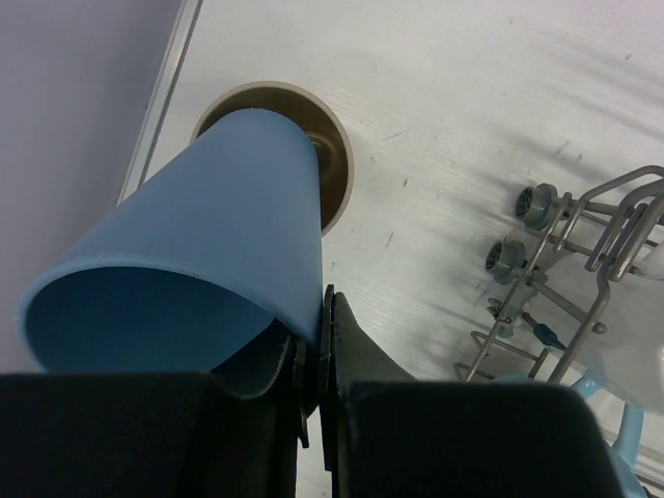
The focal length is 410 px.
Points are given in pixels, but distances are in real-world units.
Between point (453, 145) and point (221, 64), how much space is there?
193 mm

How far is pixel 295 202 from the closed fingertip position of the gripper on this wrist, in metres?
0.044

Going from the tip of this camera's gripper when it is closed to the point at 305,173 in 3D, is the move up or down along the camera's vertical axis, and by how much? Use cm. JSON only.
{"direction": "up", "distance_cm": 5.9}

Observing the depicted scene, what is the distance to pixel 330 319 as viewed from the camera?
129 mm

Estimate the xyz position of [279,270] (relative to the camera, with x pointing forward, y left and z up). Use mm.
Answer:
(116, 17, -5)

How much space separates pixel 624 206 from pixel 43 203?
0.365 m

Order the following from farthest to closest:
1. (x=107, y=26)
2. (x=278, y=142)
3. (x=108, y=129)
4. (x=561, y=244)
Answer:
(x=108, y=129) > (x=107, y=26) > (x=561, y=244) > (x=278, y=142)

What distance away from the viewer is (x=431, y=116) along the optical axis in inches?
12.28

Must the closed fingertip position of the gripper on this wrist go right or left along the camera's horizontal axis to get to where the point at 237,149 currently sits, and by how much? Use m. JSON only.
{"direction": "left", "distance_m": 0.031}

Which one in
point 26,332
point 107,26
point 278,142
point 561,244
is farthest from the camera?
point 107,26

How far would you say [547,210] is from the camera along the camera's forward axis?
0.286m

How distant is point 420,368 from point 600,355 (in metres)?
0.163

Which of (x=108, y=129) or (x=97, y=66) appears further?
(x=108, y=129)

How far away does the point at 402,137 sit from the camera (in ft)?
1.041

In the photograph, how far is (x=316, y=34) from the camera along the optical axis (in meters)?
0.305

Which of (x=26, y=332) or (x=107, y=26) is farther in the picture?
(x=107, y=26)

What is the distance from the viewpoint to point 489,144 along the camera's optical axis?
12.30 inches

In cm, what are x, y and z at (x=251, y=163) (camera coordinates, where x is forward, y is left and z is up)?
(15.2, 3.3, 3.3)

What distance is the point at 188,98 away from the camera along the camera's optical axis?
324 millimetres

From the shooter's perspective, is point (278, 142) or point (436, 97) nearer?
point (278, 142)

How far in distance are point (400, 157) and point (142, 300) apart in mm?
228

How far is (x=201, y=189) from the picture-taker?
5.01 inches

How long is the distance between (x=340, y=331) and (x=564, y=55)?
0.296 meters

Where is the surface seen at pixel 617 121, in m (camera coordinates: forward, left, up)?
(0.300, -0.209, 0.098)

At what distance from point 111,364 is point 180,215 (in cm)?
6.3

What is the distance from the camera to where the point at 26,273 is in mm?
307

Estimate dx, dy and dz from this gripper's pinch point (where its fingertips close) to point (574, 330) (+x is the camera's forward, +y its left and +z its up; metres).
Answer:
(0.087, -0.147, -0.022)
